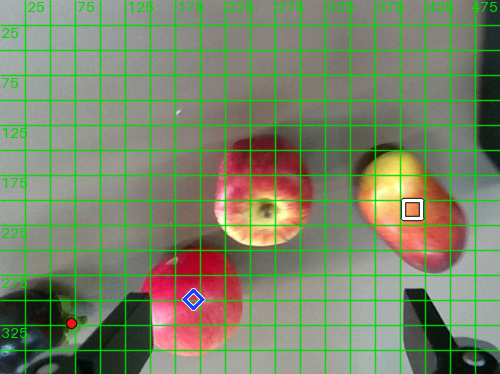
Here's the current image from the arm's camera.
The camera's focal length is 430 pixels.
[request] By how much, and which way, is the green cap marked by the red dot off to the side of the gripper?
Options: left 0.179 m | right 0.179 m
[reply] left 0.179 m
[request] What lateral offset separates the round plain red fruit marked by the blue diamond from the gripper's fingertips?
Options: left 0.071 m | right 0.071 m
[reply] left 0.071 m
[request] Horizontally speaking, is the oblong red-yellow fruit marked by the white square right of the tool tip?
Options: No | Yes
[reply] Yes
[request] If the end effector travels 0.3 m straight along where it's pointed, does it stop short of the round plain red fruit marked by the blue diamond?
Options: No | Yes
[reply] No
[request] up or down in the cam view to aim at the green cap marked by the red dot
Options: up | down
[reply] down
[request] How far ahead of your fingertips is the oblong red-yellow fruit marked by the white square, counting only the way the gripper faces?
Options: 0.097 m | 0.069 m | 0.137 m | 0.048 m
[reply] 0.137 m
